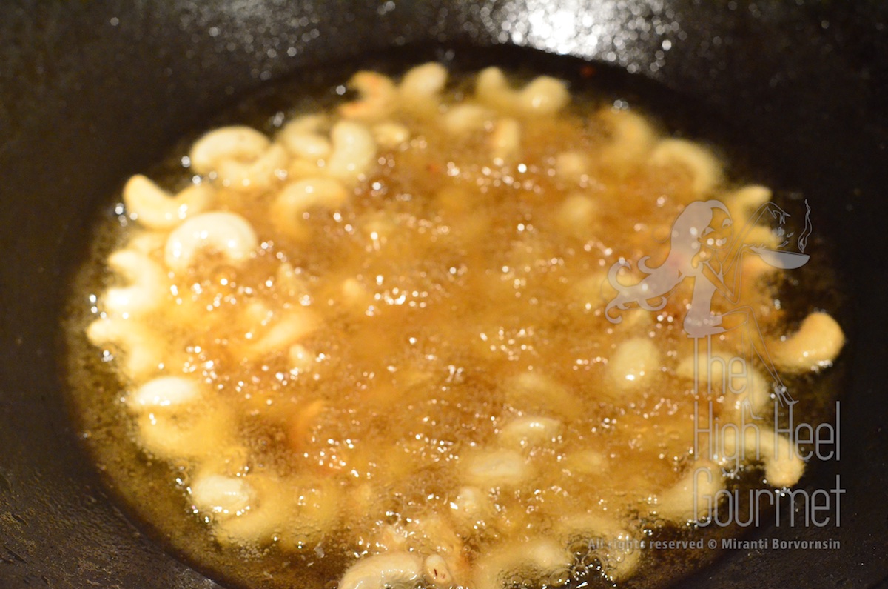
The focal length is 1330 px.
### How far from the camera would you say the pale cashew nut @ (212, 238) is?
38.7 centimetres

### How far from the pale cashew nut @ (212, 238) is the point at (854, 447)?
19.0 centimetres

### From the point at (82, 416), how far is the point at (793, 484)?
19.6 centimetres

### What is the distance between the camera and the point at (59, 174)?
40.4 centimetres

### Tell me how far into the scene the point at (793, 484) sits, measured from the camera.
35.8 centimetres

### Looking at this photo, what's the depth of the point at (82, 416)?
37.0 centimetres

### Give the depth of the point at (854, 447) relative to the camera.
36.5 centimetres

